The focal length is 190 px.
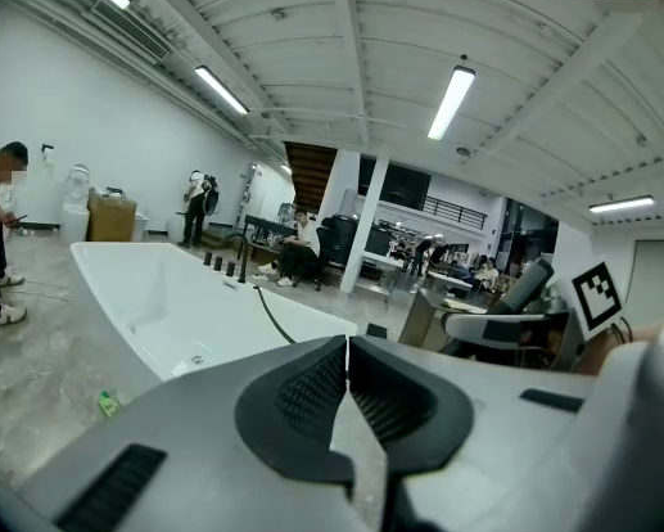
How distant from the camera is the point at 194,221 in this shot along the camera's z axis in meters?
3.426

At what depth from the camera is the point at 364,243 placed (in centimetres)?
343.2

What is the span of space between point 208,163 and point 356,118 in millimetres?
3432

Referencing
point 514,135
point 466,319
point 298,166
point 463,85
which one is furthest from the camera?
point 298,166

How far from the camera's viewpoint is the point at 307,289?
3156 millimetres

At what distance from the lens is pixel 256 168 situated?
4830 millimetres

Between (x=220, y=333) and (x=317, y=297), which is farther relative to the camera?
(x=317, y=297)

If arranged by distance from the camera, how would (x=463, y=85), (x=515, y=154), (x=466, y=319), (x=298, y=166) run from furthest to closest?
(x=298, y=166) → (x=515, y=154) → (x=463, y=85) → (x=466, y=319)

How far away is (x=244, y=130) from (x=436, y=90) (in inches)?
166.52

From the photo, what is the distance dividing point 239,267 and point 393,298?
303.0cm

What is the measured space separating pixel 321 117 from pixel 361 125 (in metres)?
0.903

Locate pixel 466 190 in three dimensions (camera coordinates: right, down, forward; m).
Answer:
(4.362, -2.349, 5.129)

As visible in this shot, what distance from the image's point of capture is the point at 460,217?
208.31 inches

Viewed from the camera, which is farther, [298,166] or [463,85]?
[298,166]

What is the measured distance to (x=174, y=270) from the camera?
3.874 ft

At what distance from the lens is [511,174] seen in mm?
2532

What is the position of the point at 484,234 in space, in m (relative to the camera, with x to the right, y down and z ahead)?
(4.963, -0.910, 5.196)

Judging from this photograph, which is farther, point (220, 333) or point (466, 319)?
point (220, 333)

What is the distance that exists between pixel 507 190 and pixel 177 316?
5105mm

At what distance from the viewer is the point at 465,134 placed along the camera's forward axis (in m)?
2.105

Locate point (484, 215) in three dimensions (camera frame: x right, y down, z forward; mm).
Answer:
(5032, -1561, 5164)

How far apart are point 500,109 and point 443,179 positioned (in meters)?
4.302

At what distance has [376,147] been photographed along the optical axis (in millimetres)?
3205
